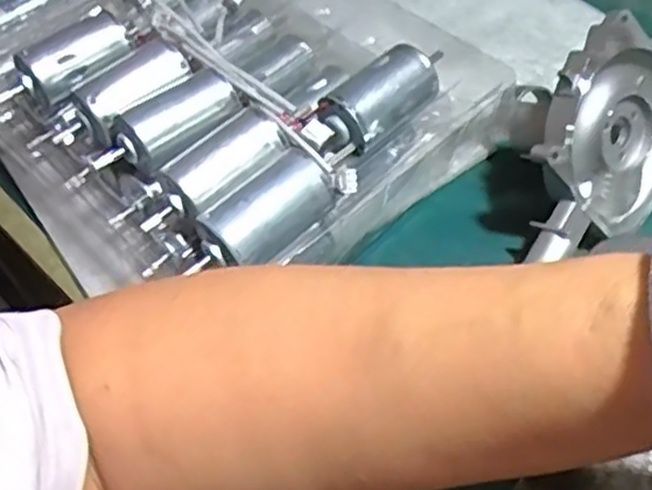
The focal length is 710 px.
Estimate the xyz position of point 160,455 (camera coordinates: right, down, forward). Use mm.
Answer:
(-51, 64, 218)

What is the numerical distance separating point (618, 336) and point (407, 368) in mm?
52

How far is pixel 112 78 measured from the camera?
0.448m

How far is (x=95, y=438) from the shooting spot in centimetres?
22.4

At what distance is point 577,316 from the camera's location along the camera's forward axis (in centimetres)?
15.9

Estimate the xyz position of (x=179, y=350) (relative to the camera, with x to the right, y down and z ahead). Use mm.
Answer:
(-43, 31, 208)

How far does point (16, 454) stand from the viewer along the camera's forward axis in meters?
0.203

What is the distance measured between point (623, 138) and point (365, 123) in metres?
0.157

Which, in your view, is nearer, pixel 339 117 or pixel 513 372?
pixel 513 372

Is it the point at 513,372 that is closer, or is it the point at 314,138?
the point at 513,372

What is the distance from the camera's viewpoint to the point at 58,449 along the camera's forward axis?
216 mm

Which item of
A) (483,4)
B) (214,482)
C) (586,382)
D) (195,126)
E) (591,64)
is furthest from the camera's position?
(483,4)

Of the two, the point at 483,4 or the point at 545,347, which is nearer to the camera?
the point at 545,347

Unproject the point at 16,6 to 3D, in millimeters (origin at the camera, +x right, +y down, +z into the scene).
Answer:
(-227, -175, 522)

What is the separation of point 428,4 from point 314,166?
26.1cm

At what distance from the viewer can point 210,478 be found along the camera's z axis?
21.7 centimetres

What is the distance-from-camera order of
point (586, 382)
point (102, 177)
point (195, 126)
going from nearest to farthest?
point (586, 382) → point (195, 126) → point (102, 177)

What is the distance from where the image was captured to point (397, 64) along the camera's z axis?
0.427 m

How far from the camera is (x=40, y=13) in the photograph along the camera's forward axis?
0.528 metres

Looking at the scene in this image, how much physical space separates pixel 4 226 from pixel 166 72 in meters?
0.183

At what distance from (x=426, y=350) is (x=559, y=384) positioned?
0.109 feet

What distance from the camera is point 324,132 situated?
1.382 ft

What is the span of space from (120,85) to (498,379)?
0.346 meters
